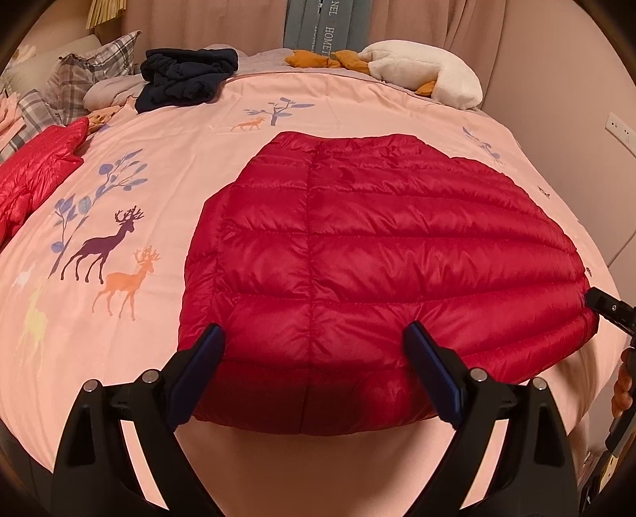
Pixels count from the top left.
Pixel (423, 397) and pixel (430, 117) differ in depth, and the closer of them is pixel (423, 397).
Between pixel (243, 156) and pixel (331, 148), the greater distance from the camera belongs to pixel (243, 156).
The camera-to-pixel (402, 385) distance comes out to 96 mm.
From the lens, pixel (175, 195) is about 249 mm away.
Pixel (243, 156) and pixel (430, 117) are 601 mm apart.
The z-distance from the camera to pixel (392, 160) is 174 mm.
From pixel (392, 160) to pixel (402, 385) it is 157 mm.
